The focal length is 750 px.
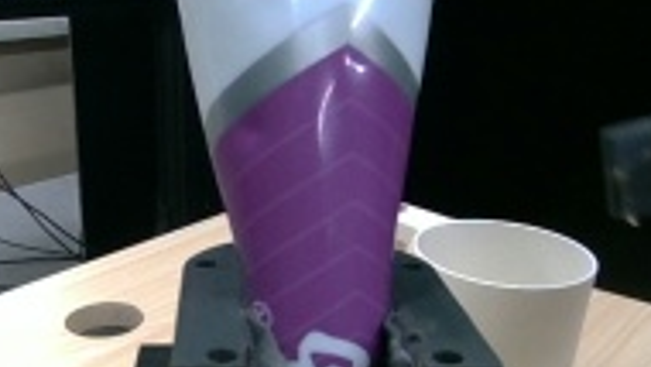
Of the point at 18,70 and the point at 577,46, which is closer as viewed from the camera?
the point at 577,46

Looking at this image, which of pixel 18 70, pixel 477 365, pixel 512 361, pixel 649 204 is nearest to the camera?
pixel 477 365

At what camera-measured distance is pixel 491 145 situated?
0.985 meters

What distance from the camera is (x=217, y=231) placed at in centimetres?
60.7

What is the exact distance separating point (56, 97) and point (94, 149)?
39.1 cm

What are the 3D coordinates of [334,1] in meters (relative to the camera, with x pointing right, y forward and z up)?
(0.001, 0.074, 0.017)

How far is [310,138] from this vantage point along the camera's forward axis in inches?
2.89

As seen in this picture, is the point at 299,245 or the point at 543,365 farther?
the point at 543,365

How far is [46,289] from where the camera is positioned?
19.25 inches

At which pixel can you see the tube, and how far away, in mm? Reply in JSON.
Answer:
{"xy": [320, 186], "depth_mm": 73}

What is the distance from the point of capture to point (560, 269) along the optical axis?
0.336 meters

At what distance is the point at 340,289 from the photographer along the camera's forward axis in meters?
0.073

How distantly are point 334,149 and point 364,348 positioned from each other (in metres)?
0.020

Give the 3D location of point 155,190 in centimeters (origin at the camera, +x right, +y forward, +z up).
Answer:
(-35.0, 151.2, -1.5)

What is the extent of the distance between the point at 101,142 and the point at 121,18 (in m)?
0.249

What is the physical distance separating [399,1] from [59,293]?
0.458 meters

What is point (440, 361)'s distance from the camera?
0.070 metres

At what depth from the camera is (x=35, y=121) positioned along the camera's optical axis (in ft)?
5.687
